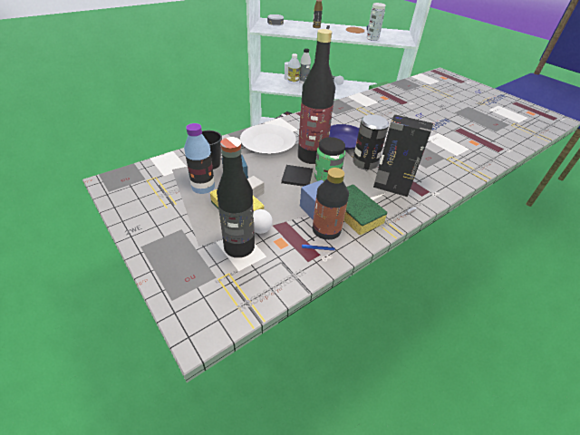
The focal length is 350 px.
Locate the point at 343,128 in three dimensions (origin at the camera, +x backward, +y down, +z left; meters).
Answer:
(-0.997, -0.257, -0.155)

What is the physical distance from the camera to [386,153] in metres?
0.76

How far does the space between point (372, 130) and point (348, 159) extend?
4.95 inches

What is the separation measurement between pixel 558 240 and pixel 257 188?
1551 millimetres

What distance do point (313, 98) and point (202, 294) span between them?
1.572ft

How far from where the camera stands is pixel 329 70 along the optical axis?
2.465ft

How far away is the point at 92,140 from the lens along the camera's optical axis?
2.02 metres

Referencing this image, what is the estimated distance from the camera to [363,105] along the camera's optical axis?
1.15m

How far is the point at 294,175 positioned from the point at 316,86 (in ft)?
0.68

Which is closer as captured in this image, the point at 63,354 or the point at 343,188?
the point at 343,188

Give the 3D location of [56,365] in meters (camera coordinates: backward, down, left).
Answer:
(-1.081, 0.463, 0.729)

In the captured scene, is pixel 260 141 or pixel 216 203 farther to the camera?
pixel 260 141

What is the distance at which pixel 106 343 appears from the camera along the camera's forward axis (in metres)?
1.14

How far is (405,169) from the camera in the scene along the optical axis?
76.3 centimetres

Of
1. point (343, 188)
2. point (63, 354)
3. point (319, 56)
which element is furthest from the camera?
point (63, 354)

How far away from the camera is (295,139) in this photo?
944 mm

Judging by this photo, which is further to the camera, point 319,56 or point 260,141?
point 260,141

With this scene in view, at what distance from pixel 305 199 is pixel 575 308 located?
1.27 m

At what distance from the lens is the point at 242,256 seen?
25.59 inches

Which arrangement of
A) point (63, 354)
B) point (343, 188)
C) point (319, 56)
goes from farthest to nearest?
point (63, 354), point (319, 56), point (343, 188)

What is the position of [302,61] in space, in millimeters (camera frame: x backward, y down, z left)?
(-1909, -863, -68)

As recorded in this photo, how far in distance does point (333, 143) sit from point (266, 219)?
24.7 cm

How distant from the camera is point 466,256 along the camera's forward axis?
4.894 ft
